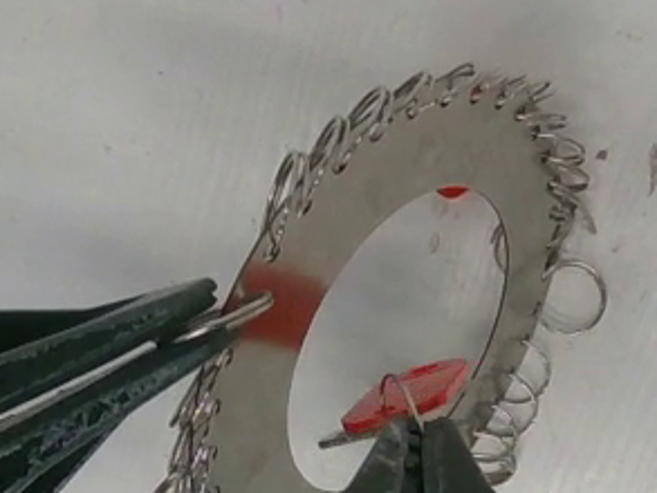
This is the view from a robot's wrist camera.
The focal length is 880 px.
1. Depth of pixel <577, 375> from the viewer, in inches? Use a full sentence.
Relative to the camera, pixel <577, 375> sits at a depth of 10.7 inches.
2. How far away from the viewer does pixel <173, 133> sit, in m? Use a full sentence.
The estimated depth of pixel <173, 133> from the camera is 0.316 metres.
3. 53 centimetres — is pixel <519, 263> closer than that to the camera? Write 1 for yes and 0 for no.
1
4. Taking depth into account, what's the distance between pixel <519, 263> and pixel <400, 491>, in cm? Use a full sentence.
In the real scene, pixel <519, 263> and pixel <400, 491> are separated by 17.3 centimetres, point to point.
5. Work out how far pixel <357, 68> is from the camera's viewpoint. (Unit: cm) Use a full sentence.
Looking through the camera, pixel <357, 68> is about 29.4 centimetres away.
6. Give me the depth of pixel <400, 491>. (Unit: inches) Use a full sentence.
The range from the camera to pixel <400, 491> is 4.1 inches.
